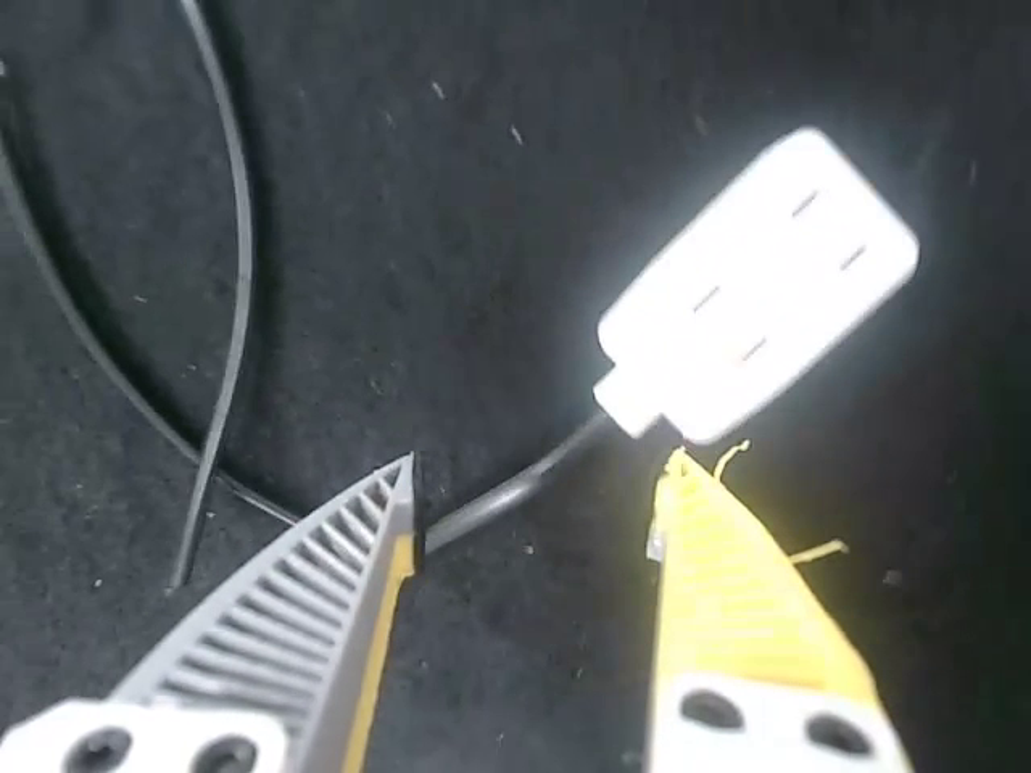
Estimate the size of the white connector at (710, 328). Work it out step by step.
Actual size ≈ 5.8 cm
Edge pixels: (612, 416), (869, 186)
Apparent size = sqrt((869 - 612)^2 + (416 - 186)^2) = 345 px
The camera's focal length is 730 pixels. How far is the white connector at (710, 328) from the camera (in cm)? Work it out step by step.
Depth = focal length * actual size / apparent size = 730 * 5.8 / 345 = 12.3 cm
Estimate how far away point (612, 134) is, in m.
0.143
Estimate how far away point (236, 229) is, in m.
0.149
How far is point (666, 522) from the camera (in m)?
0.112
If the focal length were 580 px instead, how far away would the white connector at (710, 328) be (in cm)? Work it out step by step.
Depth = focal length * actual size / apparent size = 580 * 5.8 / 345 = 9.8 cm
